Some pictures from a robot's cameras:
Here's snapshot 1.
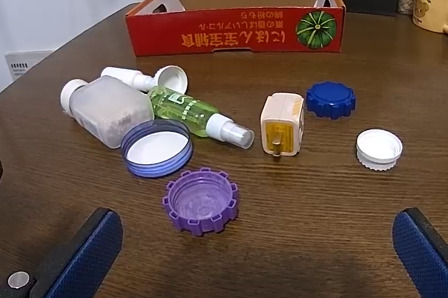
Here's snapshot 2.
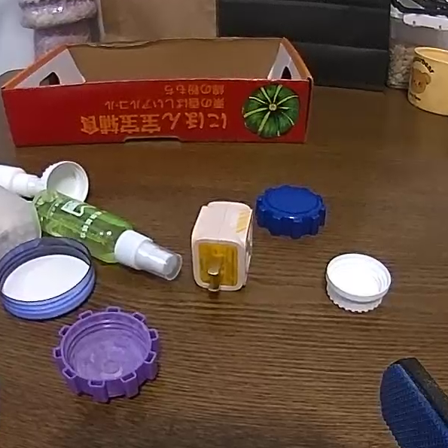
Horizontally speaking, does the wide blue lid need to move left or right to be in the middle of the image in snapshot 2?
Right

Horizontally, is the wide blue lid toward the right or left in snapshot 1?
Right

